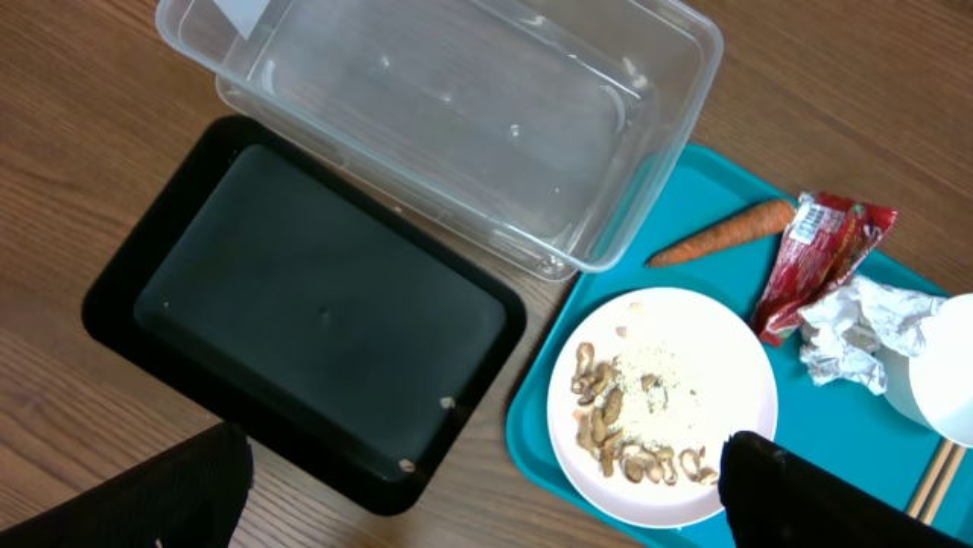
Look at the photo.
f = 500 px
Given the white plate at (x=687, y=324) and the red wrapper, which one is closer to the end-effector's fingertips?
The white plate.
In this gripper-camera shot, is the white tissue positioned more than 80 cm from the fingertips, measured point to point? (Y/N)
N.
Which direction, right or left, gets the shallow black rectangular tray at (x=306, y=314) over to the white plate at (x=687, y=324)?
Right.
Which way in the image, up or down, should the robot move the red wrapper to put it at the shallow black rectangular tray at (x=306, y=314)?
Down.
